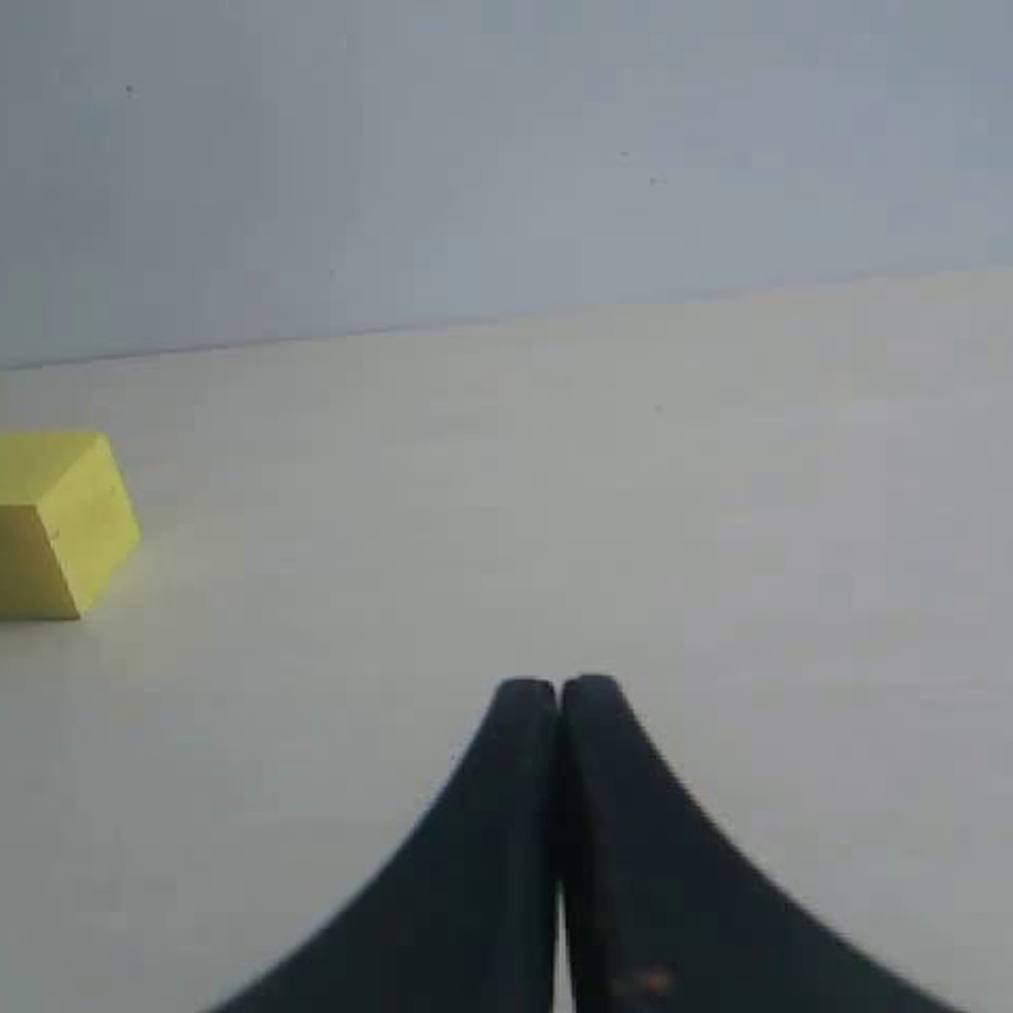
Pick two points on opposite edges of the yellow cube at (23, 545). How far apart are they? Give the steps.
Physical size ≈ 8.2 cm
Edges: (23, 433), (23, 617)
Size in the image = 617 − 433 = 184 px
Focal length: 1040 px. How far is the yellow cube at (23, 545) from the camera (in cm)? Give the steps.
Distance from the camera = focal length × physical size ÷ size in the image = 1040 × 8.2 ÷ 184 = 46.3 cm
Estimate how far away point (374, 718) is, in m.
0.39
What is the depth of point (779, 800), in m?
0.34
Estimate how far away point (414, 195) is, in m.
0.65
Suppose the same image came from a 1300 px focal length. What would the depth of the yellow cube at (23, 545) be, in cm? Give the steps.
Distance from the camera = focal length × physical size ÷ size in the image = 1300 × 8.2 ÷ 184 = 57.9 cm
